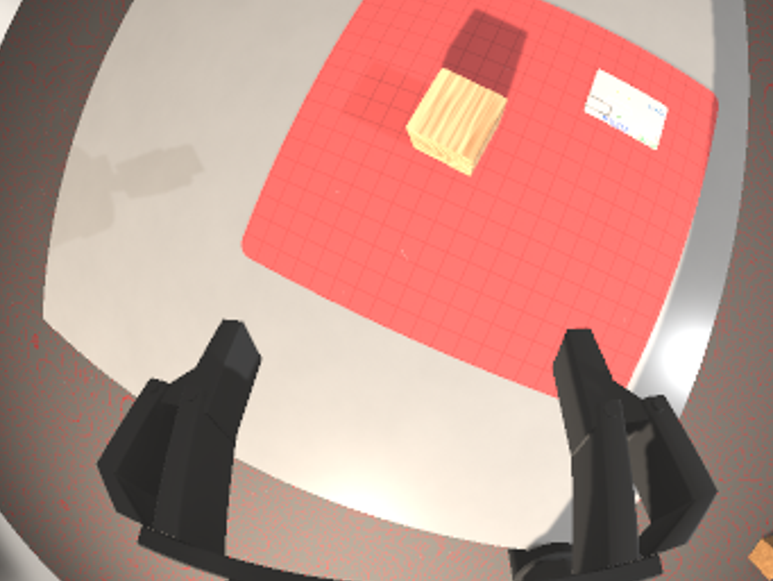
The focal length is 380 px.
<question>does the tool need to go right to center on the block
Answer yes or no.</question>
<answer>Yes</answer>
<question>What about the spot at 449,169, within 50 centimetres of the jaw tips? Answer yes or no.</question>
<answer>Yes</answer>
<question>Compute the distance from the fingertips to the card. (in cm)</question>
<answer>34.1</answer>
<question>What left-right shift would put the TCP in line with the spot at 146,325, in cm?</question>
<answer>33.5 to the left</answer>
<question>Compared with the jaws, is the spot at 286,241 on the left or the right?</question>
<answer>left</answer>
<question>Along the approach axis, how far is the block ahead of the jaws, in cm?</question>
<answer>21.0</answer>
